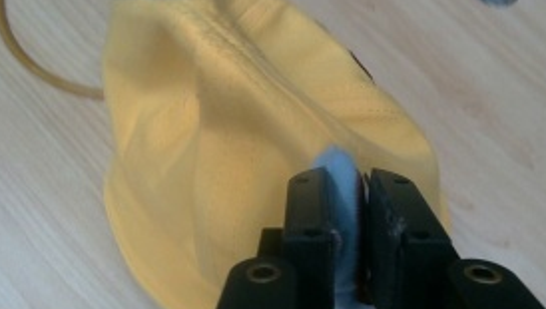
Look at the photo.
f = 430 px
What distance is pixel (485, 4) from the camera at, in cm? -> About 34.3 cm from the camera.
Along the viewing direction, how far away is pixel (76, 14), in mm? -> Somewhere near 305 mm.
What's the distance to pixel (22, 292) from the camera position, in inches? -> About 9.4 in from the camera.
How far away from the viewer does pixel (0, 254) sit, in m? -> 0.245 m.
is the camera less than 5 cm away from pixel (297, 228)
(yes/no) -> no
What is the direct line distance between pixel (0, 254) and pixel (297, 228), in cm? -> Roughly 23.0 cm in a straight line.
